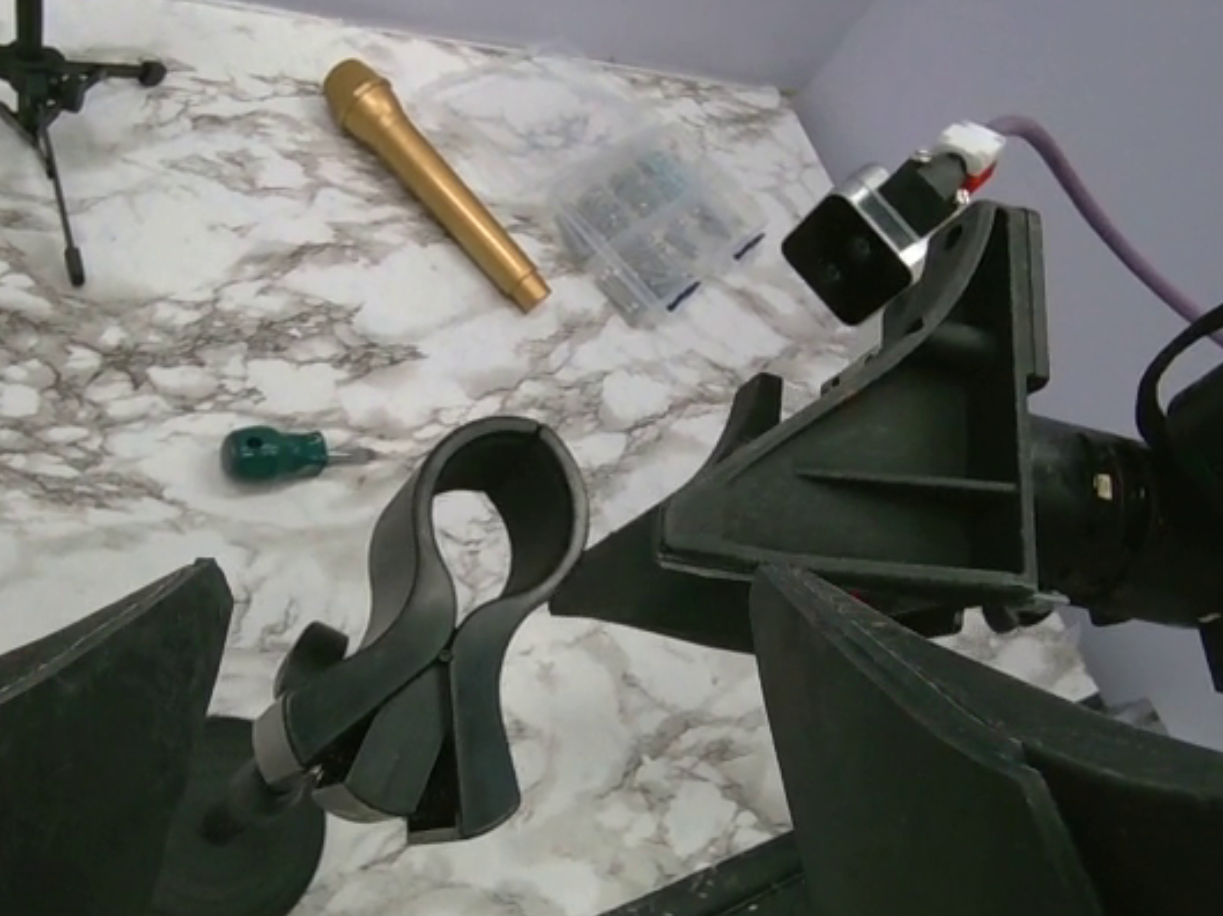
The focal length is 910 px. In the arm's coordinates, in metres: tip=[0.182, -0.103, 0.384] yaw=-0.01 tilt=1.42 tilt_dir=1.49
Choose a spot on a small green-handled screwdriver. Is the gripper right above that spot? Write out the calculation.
Small green-handled screwdriver: at (257, 454)
Where the gripper would land: (401, 673)
Offset right in the picture ≈ -0.006 m
Offset up in the picture ≈ 0.212 m
Picture right, in the arm's axes = (cos(yaw), sin(yaw)) = (cos(-0.01), sin(-0.01)) = (1.000, -0.010)
Picture up, in the arm's axes = (-sin(yaw), cos(yaw)) = (0.010, 1.000)
Move = offset right × picture right + offset up × picture up = -0.006 × (1.000, -0.010) + 0.212 × (0.010, 1.000) = (-0.004, 0.212) m
Target = tip + move = (0.182, -0.103) + (-0.004, 0.212) = (0.178, 0.109) m
Length of the move = √((-0.004)² + 0.212²) = 0.212 m
Lined up (within 0.02 m)? 0.212 ≥ 0.02, so no
